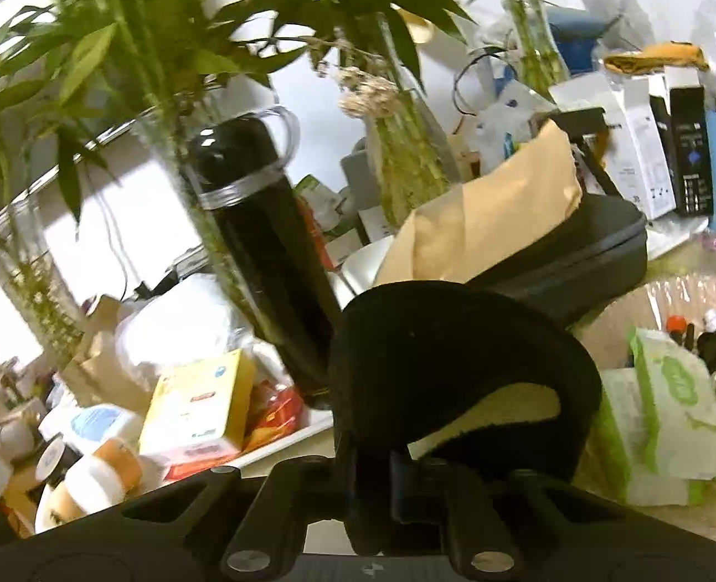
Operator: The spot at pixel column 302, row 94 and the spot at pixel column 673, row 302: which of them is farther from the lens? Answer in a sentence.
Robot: I'd go with the spot at pixel column 302, row 94.
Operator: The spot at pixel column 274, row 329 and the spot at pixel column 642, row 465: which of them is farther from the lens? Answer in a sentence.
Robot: I'd go with the spot at pixel column 274, row 329.
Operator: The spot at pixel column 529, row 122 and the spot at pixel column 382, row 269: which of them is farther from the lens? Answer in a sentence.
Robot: I'd go with the spot at pixel column 529, row 122.
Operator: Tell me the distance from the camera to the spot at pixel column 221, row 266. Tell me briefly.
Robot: 42.1 centimetres.
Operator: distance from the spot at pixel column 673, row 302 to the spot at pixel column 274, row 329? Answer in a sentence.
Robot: The distance is about 32.0 centimetres.
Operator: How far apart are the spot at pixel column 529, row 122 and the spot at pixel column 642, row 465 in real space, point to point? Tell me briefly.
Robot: Estimated: 39.5 centimetres.
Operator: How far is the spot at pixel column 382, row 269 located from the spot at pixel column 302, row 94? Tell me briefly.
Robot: Roughly 69.7 centimetres.
